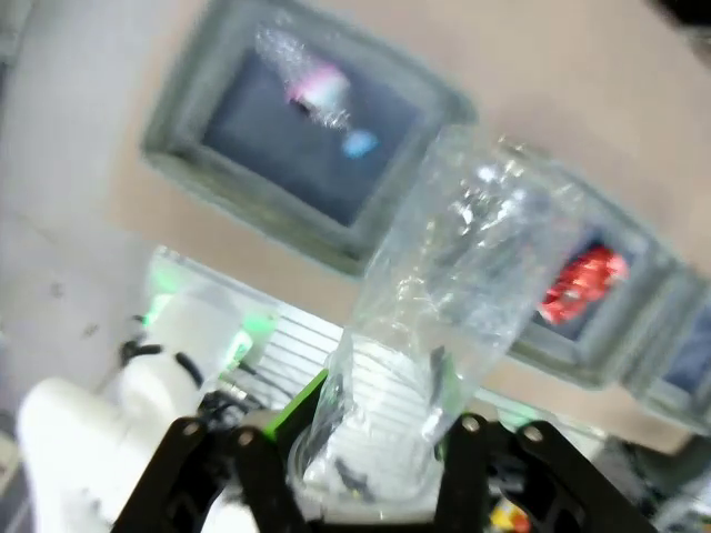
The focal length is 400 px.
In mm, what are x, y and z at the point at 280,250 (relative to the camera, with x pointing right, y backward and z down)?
(-95, -482, -26)

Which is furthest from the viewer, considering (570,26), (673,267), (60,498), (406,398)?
(673,267)

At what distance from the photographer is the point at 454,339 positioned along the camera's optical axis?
0.369 feet

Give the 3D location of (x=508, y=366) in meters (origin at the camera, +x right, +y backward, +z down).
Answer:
(0.217, -0.546, 0.138)

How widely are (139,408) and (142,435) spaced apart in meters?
0.06

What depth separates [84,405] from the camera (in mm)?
357

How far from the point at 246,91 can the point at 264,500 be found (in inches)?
16.71

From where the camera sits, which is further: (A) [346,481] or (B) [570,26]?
(B) [570,26]

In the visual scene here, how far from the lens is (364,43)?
363 millimetres

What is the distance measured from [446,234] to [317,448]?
0.07m

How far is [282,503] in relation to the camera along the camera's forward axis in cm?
7.9

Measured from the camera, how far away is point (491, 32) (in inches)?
14.95

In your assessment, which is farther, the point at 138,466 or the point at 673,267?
the point at 673,267

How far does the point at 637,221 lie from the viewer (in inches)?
14.88

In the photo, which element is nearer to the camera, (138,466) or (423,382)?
(423,382)

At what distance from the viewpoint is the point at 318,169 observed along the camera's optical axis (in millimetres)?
439

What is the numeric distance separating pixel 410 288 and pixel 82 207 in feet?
5.63

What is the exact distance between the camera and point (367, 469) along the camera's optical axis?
0.11 meters

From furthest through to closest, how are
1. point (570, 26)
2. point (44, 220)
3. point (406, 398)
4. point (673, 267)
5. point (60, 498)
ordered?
point (44, 220) > point (673, 267) > point (570, 26) > point (60, 498) > point (406, 398)

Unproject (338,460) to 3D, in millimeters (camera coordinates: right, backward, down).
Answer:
(-6, -114, 57)

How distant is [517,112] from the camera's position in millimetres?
414

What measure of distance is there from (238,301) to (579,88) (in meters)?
0.60

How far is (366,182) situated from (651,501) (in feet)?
6.21
